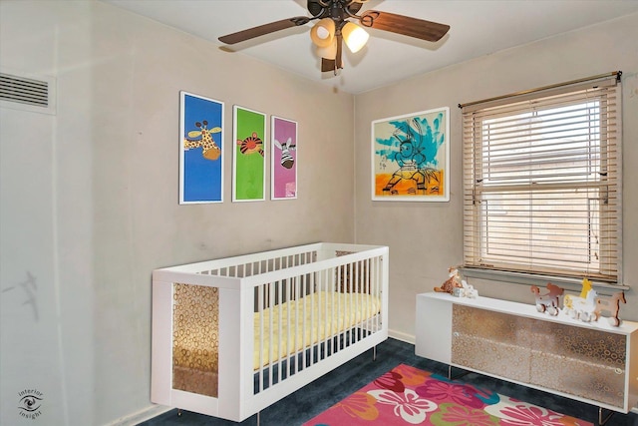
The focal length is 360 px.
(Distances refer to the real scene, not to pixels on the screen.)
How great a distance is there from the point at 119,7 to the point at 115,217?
3.78 feet

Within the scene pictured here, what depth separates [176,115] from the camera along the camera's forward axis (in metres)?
2.26

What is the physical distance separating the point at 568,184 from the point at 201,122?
2.47 meters

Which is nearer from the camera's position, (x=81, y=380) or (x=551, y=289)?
(x=81, y=380)

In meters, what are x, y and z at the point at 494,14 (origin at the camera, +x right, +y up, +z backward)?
(1.04, 1.17, -2.14)

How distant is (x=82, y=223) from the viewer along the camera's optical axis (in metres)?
1.87

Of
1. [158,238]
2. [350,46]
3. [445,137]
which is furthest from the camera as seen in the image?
[445,137]

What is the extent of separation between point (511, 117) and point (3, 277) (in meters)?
3.19

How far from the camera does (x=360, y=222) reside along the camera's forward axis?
12.0ft

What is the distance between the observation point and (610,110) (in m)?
2.26

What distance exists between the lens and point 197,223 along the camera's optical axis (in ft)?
7.81

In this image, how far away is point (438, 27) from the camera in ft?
4.96

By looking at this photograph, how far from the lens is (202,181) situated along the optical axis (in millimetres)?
2391

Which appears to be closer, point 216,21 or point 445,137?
point 216,21

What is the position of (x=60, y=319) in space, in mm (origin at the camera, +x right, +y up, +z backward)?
(-1277, -526, -1793)

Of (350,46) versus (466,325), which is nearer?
(350,46)

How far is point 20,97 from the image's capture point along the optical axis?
5.53 feet

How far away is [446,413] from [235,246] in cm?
171

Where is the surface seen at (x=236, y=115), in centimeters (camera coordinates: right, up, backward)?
(-59, 70, -259)

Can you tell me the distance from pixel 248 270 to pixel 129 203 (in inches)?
38.9

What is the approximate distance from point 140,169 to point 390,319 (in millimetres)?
2499

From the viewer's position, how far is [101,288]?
6.35 ft

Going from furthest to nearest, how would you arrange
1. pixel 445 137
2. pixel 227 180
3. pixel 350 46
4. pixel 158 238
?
1. pixel 445 137
2. pixel 227 180
3. pixel 158 238
4. pixel 350 46
